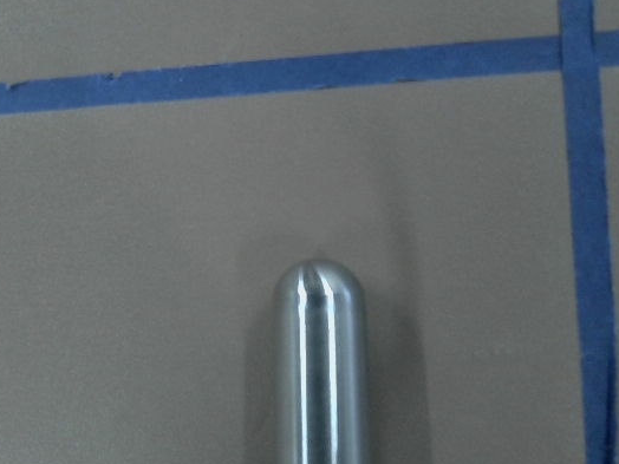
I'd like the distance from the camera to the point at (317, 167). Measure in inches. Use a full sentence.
From the viewpoint of this photo, the point at (317, 167) is 6.2 inches away.
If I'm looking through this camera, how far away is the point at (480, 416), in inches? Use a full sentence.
In camera coordinates, the point at (480, 416) has a depth of 6.1 inches.
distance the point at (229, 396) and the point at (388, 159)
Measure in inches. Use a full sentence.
The distance from the point at (229, 396) to the point at (388, 159) is 3.3 inches.
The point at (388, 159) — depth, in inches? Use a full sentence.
The point at (388, 159) is at a depth of 6.2 inches.
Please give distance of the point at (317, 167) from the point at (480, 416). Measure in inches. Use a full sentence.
The Euclidean distance from the point at (317, 167) to the point at (480, 416) measures 3.3 inches.
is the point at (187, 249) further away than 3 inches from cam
Yes.
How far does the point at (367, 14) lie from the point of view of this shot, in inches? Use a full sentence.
The distance from the camera to the point at (367, 14) comes out to 6.2 inches.
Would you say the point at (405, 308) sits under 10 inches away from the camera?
Yes.
